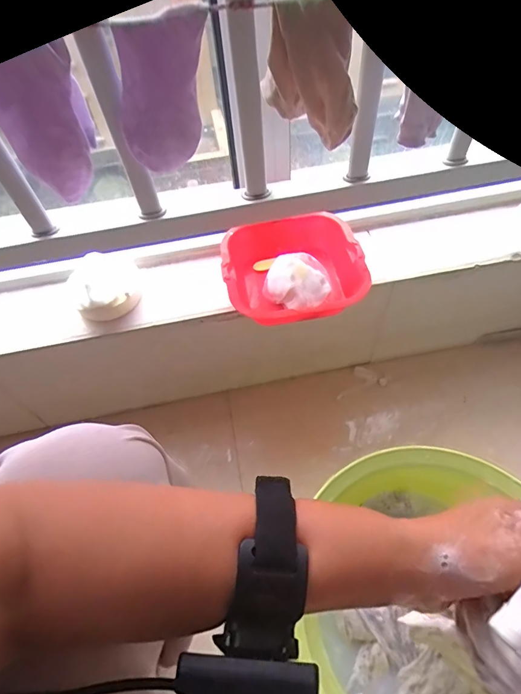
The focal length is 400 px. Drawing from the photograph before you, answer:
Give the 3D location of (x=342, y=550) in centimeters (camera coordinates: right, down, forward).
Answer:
(4.3, 10.7, 21.3)

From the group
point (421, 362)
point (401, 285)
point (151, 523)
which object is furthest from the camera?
point (421, 362)

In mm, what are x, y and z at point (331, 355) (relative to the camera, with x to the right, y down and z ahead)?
(124, 15, 701)

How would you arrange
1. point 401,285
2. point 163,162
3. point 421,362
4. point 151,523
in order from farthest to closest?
1. point 421,362
2. point 401,285
3. point 163,162
4. point 151,523

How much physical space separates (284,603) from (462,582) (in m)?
0.094

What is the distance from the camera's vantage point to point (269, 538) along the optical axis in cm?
21.1

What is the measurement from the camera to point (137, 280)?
0.639m

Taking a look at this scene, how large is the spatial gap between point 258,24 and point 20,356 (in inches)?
19.38

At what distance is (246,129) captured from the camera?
403 mm

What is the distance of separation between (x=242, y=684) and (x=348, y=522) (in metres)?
0.091

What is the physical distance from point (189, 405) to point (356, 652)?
42.5 cm

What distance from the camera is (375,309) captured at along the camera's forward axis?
62.6 cm

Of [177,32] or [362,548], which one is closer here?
[362,548]

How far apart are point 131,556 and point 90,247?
1.422 ft

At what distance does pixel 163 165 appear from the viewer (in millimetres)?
402

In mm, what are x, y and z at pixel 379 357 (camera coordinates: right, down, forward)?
(220, 19, 742)

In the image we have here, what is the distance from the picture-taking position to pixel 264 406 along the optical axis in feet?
2.335

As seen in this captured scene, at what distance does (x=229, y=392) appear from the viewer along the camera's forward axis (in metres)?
0.725

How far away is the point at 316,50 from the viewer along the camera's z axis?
0.342 m

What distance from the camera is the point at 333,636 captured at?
1.661 ft

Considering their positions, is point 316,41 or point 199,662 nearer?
point 199,662

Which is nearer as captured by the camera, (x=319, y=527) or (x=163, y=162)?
(x=319, y=527)
